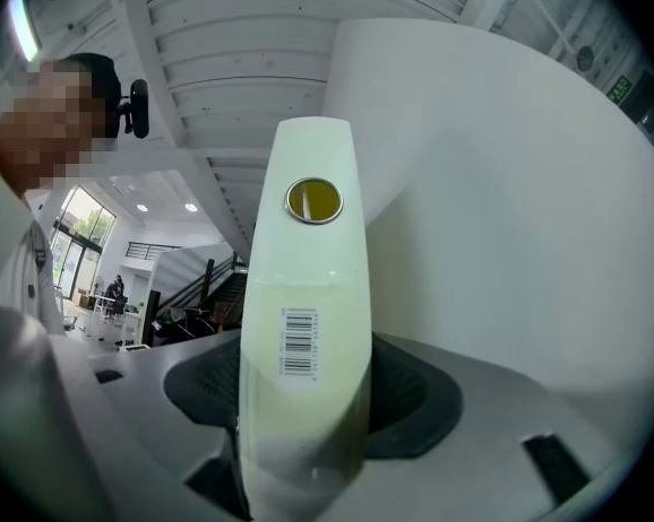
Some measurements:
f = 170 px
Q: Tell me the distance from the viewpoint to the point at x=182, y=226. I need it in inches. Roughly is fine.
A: About 234 in
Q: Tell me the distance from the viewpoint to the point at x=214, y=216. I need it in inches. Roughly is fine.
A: About 82 in
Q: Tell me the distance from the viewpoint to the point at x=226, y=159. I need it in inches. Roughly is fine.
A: About 58 in
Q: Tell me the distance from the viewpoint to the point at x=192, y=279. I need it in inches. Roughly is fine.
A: About 149 in
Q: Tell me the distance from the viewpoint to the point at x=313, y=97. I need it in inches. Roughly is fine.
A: About 38 in
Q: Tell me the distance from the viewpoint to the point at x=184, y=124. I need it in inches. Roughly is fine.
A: About 38 in
